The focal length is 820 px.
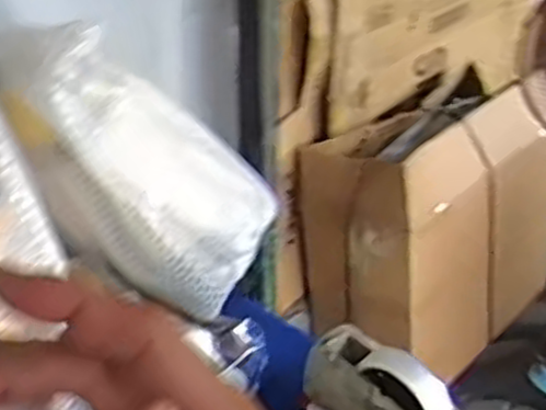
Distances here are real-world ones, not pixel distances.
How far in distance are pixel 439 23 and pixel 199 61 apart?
1016 mm

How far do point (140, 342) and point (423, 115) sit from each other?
1.543 m

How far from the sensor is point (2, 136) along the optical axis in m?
0.664

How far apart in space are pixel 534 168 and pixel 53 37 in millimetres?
1280

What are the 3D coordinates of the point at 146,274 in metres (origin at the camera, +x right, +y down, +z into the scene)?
(-0.129, 0.071, 0.835)

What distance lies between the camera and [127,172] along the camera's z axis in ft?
2.476

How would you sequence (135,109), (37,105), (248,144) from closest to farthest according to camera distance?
(37,105) → (135,109) → (248,144)

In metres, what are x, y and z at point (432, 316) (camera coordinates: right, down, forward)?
(0.385, 0.273, 2.160)

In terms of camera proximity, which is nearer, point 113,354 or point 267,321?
point 113,354

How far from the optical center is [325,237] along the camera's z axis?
1.749 meters

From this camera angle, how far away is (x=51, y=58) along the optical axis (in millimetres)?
677

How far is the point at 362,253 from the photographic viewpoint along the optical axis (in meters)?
1.623

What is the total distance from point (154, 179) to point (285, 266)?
40.34 inches

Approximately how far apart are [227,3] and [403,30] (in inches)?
37.66

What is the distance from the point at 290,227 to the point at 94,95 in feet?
3.485

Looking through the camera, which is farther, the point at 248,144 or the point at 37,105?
the point at 248,144

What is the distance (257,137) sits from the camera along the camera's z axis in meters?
0.967

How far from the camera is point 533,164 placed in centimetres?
174.3

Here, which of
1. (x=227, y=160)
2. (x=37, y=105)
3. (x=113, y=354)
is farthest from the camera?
(x=227, y=160)

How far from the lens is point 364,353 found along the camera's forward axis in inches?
33.60

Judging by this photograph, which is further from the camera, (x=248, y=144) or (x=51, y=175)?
(x=248, y=144)

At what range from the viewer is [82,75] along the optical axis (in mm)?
699

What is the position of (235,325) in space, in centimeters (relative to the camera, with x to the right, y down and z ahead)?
(-4.0, 12.5, 87.4)
